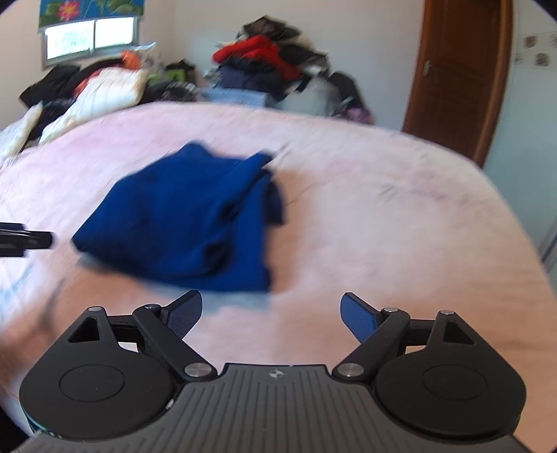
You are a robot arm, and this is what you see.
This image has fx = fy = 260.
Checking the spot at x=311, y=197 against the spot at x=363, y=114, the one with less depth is the spot at x=311, y=197.
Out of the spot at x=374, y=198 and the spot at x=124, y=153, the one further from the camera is the spot at x=124, y=153.
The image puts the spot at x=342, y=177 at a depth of 15.7 inches.
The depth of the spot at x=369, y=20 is 61.6 inches.
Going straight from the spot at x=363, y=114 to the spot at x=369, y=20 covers 36.2 inches.
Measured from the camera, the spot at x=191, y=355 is 2.5 inches away.
